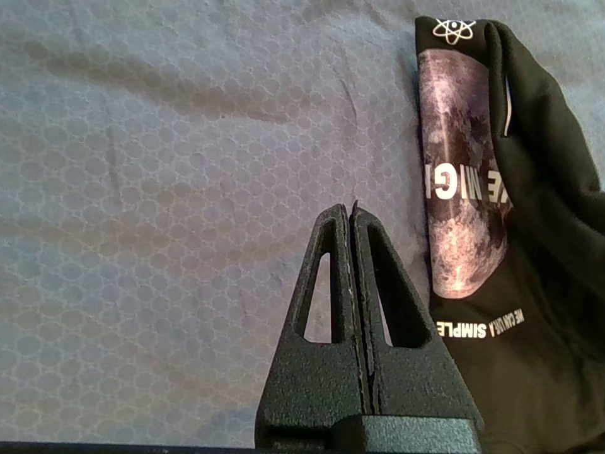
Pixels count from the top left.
(1) Please tell me the depth of the surface at 198,94 as seen from the camera. (in millimetres)
Solution: 176
(2) For this image, is the surface at 524,349 less than 100mm away from the camera?
Solution: nope
(3) Say the depth of the surface at 124,110. (in millimetres)
Solution: 161
(4) Guess how far the surface at 40,217 is from the lens. (in millimetres)
Solution: 146
(5) At what distance from the camera does the surface at 89,357 appear, in millimetres?
Solution: 154
(6) Say the depth of the surface at 86,252. (in millimetres)
Solution: 154
(7) Distance of the surface at 0,307 from the lens, in millimetres?
Solution: 140
